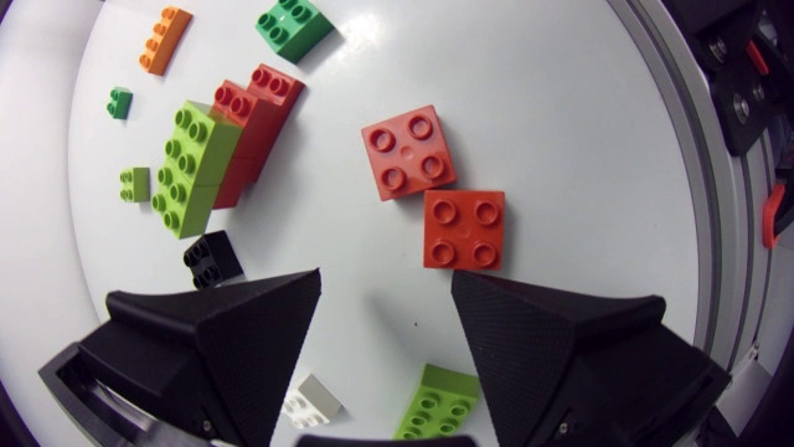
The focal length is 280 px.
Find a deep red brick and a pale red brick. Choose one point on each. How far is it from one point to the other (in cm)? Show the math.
Deep red brick: pixel (463, 229), depth ≈ 10.4 cm
Pale red brick: pixel (410, 152), depth ≈ 10.8 cm
Difference across the image ≈ 3.6 cm
Depth difference = 10.8 − 10.4 = 0.4 cm
Total distance = √(difference across the image² + depth difference²) = √(3.6² + 0.4²) = 3.6 cm
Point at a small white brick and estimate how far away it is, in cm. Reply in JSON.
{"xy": [310, 400], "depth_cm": 13.7}
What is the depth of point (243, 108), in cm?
11.5
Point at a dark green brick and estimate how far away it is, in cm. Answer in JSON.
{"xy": [294, 25], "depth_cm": 11.8}
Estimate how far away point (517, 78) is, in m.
0.110
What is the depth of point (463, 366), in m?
0.128
